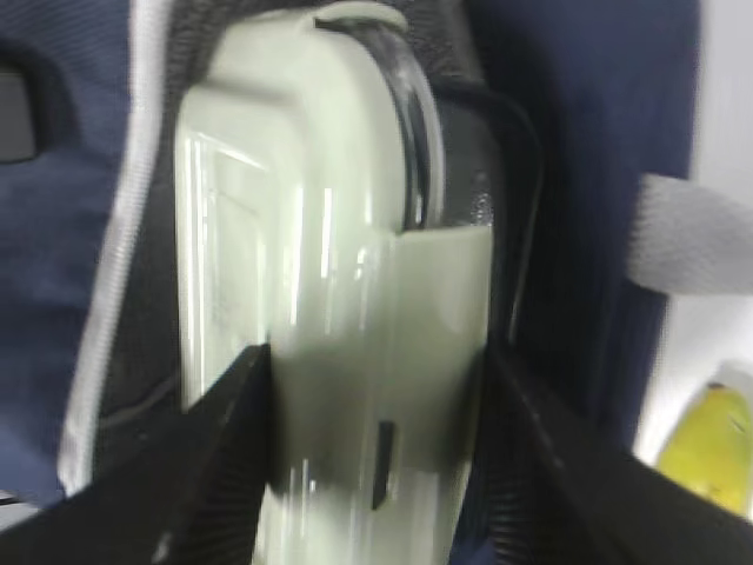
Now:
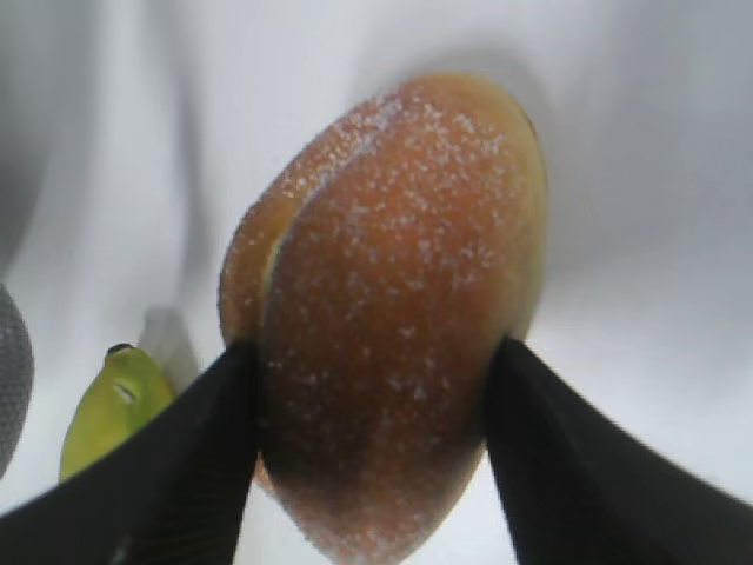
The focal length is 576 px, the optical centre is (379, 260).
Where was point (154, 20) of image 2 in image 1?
out of view
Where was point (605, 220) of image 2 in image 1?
out of view
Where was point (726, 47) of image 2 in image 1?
out of view
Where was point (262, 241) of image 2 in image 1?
out of view
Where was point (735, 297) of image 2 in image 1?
out of view
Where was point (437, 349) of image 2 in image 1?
out of view
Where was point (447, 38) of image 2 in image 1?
out of view
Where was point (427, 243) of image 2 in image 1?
out of view
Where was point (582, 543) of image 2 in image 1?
on the gripper
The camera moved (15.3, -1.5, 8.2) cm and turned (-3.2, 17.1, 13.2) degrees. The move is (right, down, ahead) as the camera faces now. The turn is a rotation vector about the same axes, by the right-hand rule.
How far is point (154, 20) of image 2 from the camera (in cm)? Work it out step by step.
Match in image 1: out of view, so can't triangulate
Estimated depth ~ 17.8 cm
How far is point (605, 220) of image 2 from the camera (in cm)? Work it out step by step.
Match in image 1: out of view, so can't triangulate
Estimated depth ~ 14.4 cm
